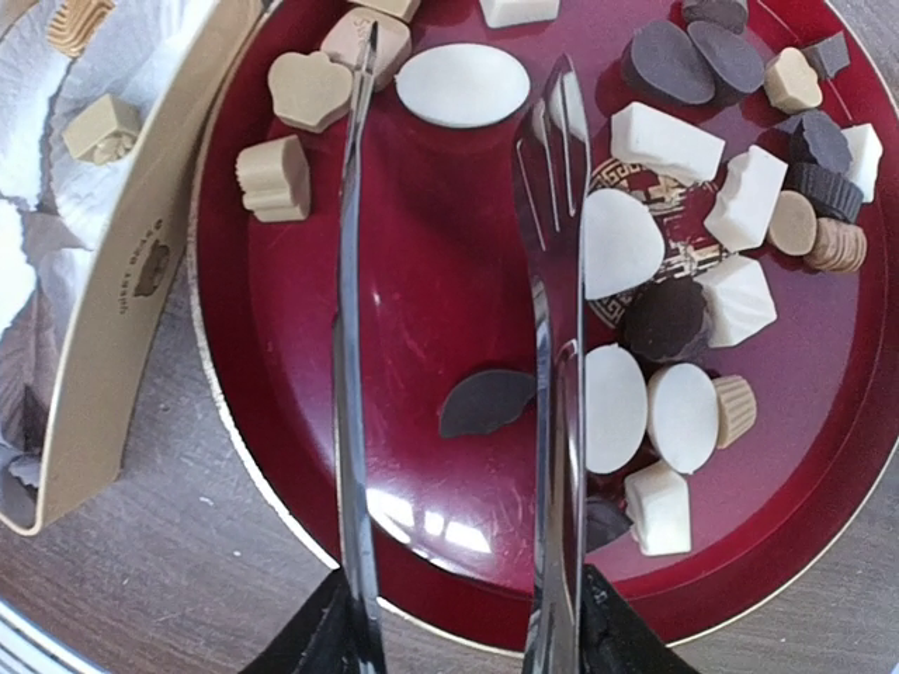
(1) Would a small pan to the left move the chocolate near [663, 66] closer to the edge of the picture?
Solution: Yes
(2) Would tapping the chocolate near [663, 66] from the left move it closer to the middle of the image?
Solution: No
